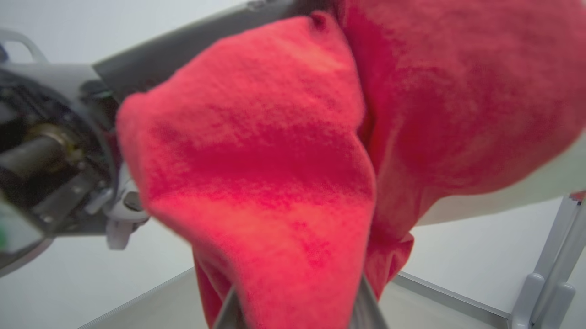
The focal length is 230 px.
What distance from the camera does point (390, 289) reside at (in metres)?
0.816

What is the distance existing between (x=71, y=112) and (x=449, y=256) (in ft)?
2.991

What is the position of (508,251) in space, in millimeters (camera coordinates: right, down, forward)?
(615, 249, 611)

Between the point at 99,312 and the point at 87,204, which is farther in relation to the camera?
the point at 99,312

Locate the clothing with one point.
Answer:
(274,183)

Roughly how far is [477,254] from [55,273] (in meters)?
1.147

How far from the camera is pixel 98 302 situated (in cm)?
59.9

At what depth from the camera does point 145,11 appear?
61.3cm

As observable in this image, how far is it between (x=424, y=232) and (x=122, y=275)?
3.073 ft

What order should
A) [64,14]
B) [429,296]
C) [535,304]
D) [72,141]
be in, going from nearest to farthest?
[72,141] < [64,14] < [535,304] < [429,296]

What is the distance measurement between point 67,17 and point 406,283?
1.299 metres

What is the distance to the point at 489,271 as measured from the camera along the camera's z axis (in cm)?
64.5

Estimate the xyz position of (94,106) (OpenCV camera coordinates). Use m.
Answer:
(-0.056, -0.017, 0.062)

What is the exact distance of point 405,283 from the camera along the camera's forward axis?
833 millimetres

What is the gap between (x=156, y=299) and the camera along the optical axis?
0.724 metres

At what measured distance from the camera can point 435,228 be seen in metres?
0.715

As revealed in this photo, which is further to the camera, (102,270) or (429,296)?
(429,296)

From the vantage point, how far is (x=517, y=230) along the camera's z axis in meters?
0.593
